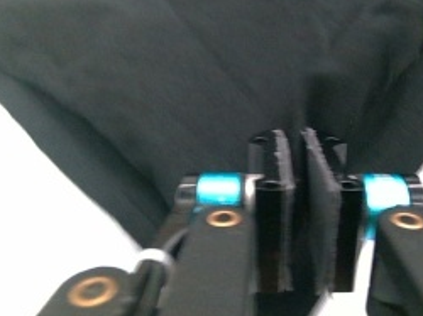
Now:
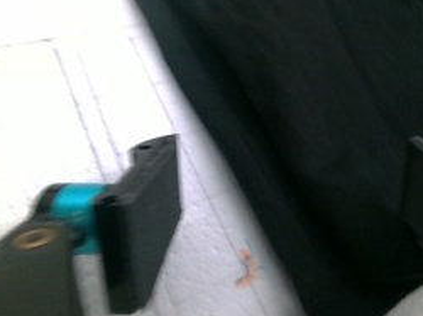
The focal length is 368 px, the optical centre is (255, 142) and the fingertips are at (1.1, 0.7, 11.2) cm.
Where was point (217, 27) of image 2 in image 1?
[77, 100]
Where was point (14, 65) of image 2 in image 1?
out of view
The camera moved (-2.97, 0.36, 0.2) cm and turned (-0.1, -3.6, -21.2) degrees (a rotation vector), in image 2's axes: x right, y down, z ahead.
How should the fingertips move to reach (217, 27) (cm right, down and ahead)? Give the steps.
In image 1: (77, 100)
Lens distortion: small
Without the rotation = (77, 100) rotated by (0.1, 3.6, 21.2) degrees = (131, 45)
Parallax in x = 131 - 217 = -86 px
Pixels from centre = 131 - 255 = -124 px
Depth = (focal length · move right - pixels from centre · move ahead) / parallax = (368 · (-2.97) - (-124) · 0.2) / (-86) = (-1092.96 - (-24.8)) / (-86) = -1068.16 / (-86) = 12.4 cm
Right of the camera = (x - centre x) · depth / focal length = (217 - 255) · 12.4 / 368 = -1.3 cm
Down from the camera = (y - centre y) · depth / focal length = (27 - 142) · 12.4 / 368 = -3.9 cm
From the fingertips = (right, down, depth) - fingertips = (-1.3, -3.9, 12.4) - (1.1, 0.7, 11.2) = (-2.4, -4.6, 1.2) cm
Between the fingers? no
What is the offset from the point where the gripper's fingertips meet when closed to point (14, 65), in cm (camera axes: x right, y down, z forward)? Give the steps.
In image 1: out of view, so can't triangulate
Depth ≈ 12.3 cm
Right of the camera = (x - centre x) · depth / focal length = (14 - 255) · 12.3 / 368 = -8.1 cm
Down from the camera = (y - centre y) · depth / focal length = (65 - 142) · 12.3 / 368 = -2.6 cm
From the fingertips = (right, down, depth) - fingertips = (-8.1, -2.6, 12.3) - (1.1, 0.7, 11.2) = (-9.2, -3.3, 1.1) cm
Between the fingers? no
